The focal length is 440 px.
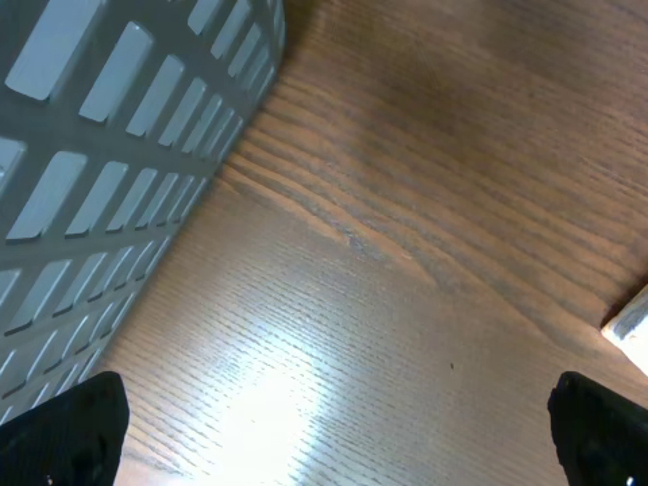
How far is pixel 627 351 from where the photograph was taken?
239 mm

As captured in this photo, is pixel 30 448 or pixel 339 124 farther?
pixel 339 124

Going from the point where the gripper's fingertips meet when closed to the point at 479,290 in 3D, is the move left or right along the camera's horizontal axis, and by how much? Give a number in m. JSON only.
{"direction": "right", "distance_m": 0.094}

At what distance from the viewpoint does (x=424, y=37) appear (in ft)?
0.88

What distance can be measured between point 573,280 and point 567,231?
0.097 feet

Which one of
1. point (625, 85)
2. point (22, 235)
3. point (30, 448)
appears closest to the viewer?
point (30, 448)

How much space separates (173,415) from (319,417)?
96mm

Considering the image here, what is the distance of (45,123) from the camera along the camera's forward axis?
10.9cm

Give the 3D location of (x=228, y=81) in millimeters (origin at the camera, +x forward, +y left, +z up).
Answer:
(204, 44, 75)

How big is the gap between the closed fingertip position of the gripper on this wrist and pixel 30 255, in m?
0.11

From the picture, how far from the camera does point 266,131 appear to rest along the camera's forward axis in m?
0.28

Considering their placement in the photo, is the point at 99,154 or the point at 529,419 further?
the point at 529,419

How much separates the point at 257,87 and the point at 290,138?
39mm

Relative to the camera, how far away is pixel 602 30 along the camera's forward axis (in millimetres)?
256

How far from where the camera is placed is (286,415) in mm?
280

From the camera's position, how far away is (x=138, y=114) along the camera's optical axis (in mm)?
147

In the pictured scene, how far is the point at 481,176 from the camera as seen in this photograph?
0.27 meters

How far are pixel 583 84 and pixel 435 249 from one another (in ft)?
0.43

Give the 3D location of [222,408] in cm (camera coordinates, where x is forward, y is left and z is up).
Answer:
(28.5, 6.6, -10.7)

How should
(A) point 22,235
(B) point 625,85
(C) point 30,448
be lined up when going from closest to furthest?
(C) point 30,448 < (A) point 22,235 < (B) point 625,85

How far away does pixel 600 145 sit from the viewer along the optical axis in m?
0.26

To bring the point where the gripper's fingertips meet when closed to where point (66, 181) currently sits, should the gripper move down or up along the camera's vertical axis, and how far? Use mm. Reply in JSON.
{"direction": "up", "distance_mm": 52}

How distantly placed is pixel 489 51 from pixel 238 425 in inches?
11.12

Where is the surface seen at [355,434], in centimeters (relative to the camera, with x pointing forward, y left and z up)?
(27.6, -2.0, -12.1)

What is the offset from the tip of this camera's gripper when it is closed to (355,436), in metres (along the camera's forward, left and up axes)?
(0.181, -0.019, -0.089)

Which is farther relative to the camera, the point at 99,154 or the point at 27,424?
the point at 99,154

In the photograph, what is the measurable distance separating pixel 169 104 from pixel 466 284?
7.63 inches
